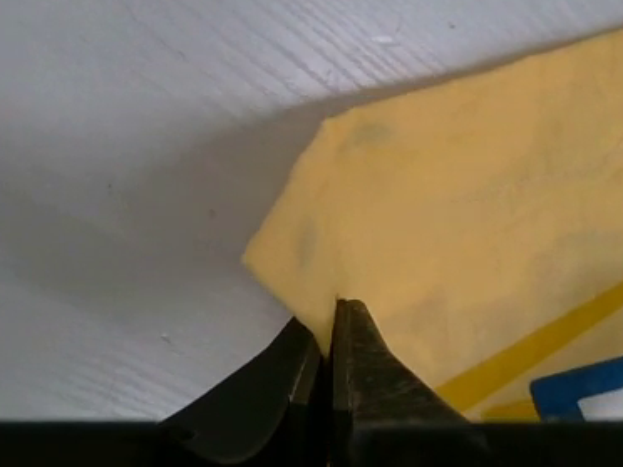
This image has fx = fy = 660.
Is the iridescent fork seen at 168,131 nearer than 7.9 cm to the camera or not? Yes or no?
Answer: I don't see any iridescent fork in this image.
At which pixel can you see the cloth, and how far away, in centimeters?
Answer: 555,248, 17.1 cm
